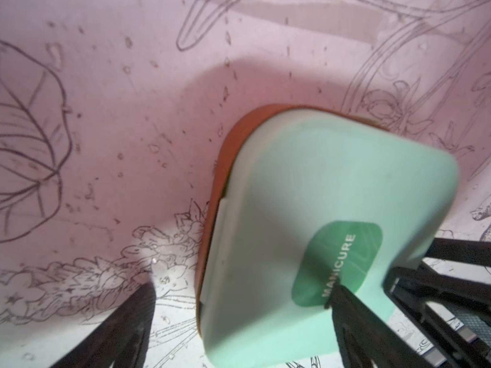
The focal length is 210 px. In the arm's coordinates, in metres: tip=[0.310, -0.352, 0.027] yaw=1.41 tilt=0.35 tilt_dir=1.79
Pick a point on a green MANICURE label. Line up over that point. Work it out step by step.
Green MANICURE label: at (342, 254)
Going straight down, the gripper lands at: (243, 297)
Error right in the image ≈ 0.040 m
Error up in the image ≈ 0.023 m
Image right, in the arm's axes = (cos(yaw), sin(yaw)) = (cos(1.41), sin(1.41)) = (0.160, 0.987)
Image up, in the arm's axes = (-sin(yaw), cos(yaw)) = (-0.987, 0.160)
Move = error right × image right + error up × image up = 0.040 × (0.160, 0.987) + 0.023 × (-0.987, 0.160) = (-0.016, 0.043) m
Goal = tip + move = (0.310, -0.352) + (-0.016, 0.043) = (0.294, -0.309) m
Distance to move = √((-0.016)² + 0.043²) = 0.046 m
Already lined up (within 0.02 m)? 0.046 ≥ 0.02, so no
